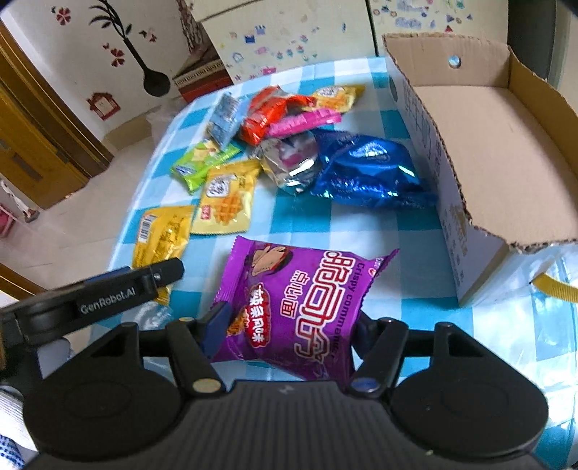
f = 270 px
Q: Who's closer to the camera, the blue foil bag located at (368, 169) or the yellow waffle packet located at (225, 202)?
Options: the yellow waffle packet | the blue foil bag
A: the blue foil bag
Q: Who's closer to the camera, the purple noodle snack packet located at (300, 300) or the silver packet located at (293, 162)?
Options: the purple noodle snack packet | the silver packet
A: the purple noodle snack packet
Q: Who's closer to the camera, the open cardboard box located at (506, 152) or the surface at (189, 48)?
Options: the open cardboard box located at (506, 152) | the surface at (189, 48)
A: the open cardboard box located at (506, 152)
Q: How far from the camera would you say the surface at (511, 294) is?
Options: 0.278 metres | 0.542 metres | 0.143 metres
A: 0.143 metres
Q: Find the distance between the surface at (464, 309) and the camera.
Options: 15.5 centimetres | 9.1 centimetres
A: 15.5 centimetres
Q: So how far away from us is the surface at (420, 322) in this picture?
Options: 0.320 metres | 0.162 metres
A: 0.162 metres
